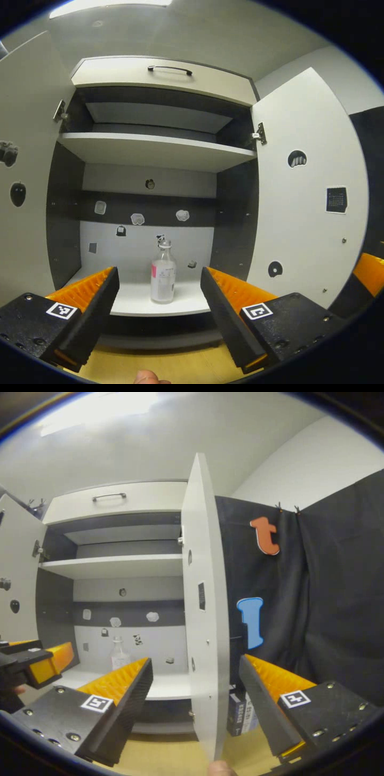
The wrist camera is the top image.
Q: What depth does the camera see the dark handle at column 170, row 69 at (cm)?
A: 34.5
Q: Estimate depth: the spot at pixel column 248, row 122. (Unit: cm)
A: 43.7
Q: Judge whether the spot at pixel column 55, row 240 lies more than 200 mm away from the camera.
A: yes
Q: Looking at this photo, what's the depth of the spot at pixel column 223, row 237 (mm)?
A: 542
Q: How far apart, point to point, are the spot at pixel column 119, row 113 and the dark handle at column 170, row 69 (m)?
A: 0.248
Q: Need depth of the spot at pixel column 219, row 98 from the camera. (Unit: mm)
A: 395
